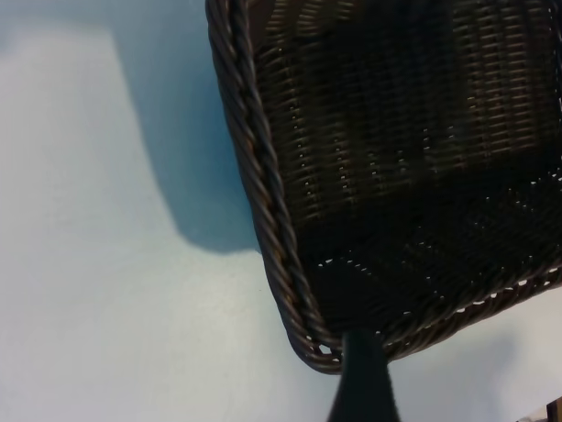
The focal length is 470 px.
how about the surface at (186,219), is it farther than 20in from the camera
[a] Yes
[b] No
[b]
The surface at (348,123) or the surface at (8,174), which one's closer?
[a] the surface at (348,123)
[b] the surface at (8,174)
[b]
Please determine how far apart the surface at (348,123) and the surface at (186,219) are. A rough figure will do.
5in.
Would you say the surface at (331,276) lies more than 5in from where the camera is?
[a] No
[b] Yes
[b]
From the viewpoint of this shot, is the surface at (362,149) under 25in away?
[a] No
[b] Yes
[b]
